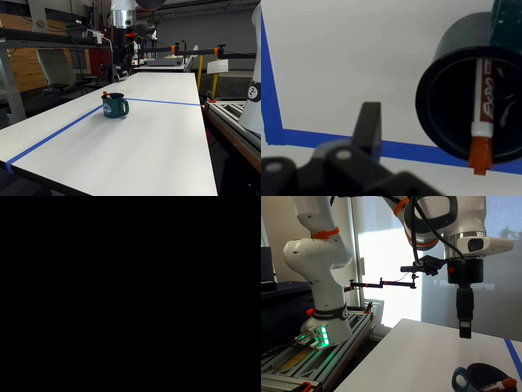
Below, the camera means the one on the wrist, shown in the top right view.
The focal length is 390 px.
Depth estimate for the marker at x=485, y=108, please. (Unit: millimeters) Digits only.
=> 302
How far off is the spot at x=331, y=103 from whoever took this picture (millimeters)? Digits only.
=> 430
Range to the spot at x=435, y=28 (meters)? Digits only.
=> 0.356
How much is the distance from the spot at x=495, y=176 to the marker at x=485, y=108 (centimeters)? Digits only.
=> 15.8
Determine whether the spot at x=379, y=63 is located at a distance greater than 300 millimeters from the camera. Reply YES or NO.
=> YES
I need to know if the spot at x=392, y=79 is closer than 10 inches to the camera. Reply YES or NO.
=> NO
